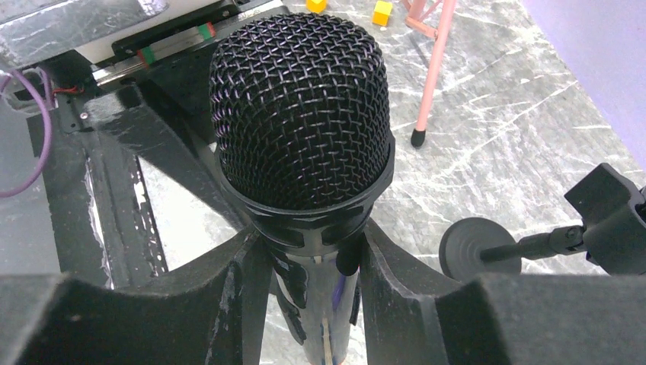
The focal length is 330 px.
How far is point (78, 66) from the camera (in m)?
0.461
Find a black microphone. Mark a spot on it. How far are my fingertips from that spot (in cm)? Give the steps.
Where the fingertips would meet: pixel (316, 222), depth ≈ 14.9 cm
Black microphone: pixel (305, 150), depth ≈ 7.3 cm
Ahead = object depth − fingertip depth = 7.3 − 14.9 = -7.6 cm
Right of the fingertips ≈ 0.1 cm
Down from the fingertips ≈ -2.5 cm
Distance = √(ahead² + right² + down²) = √((-7.6)² + 0.1² + (-2.5)²) = 8.0 cm
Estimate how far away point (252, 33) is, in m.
0.075
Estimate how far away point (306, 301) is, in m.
0.129
